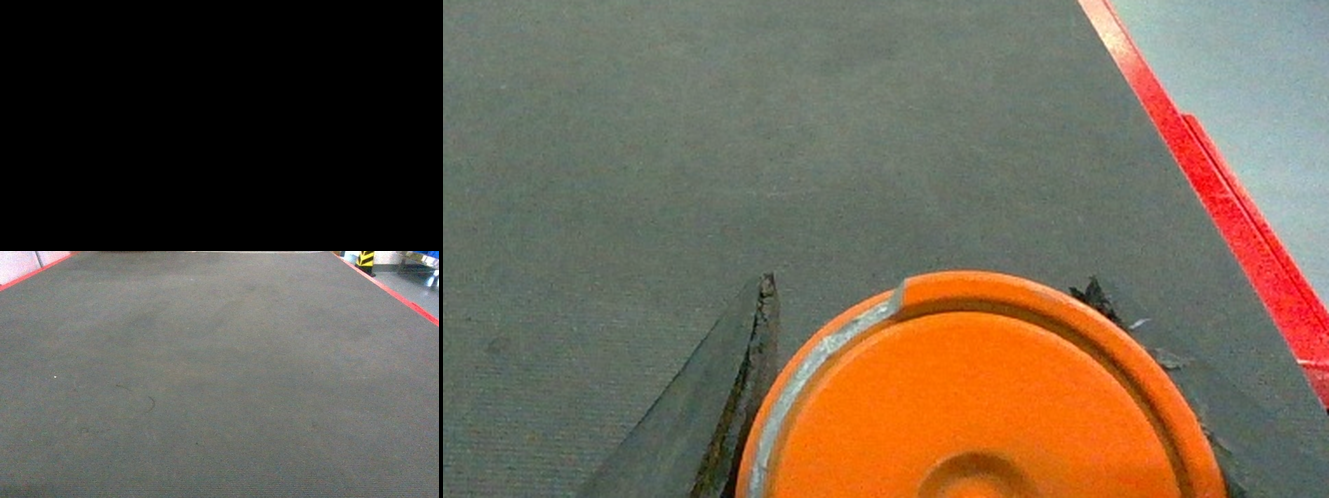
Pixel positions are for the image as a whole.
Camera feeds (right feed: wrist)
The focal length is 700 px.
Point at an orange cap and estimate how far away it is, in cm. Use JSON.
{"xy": [978, 432], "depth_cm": 6.4}
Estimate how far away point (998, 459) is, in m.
0.063
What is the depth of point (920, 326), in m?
0.070
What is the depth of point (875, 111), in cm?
49.4
